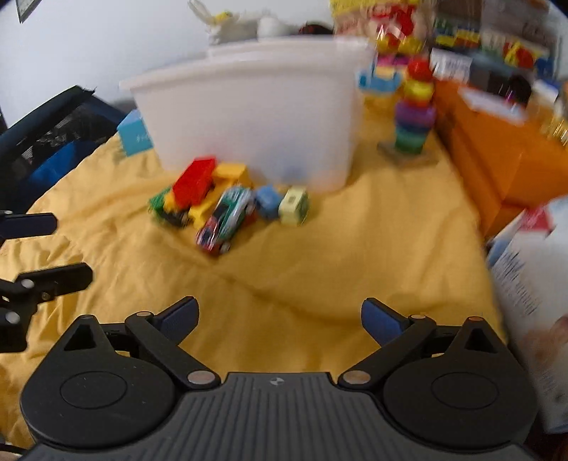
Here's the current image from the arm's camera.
Question: Would nudging the pale cube at (294, 206) leftward in the camera's view give it more room from the red brick at (194, 182)?
Answer: no

Question: Is it false or true that the pale cube at (294, 206) lies on the side of the red brick at (194, 182) opposite the right?
Answer: false

